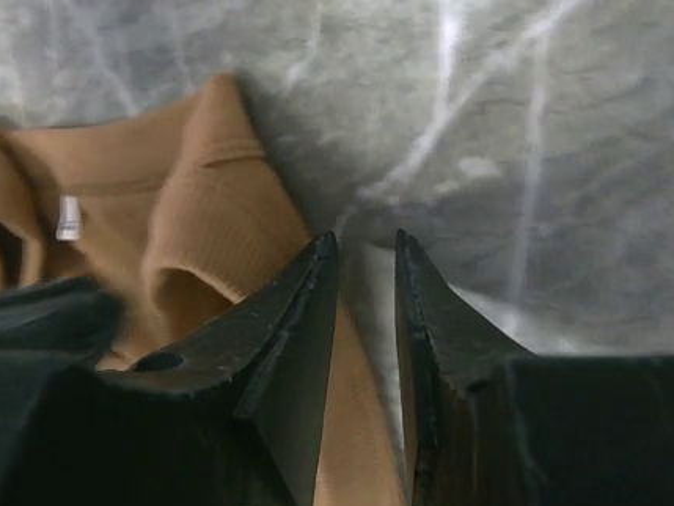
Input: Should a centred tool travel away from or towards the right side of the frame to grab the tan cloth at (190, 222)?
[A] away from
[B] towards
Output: [A] away from
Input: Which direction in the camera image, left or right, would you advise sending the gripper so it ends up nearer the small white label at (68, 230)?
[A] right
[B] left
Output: [B] left
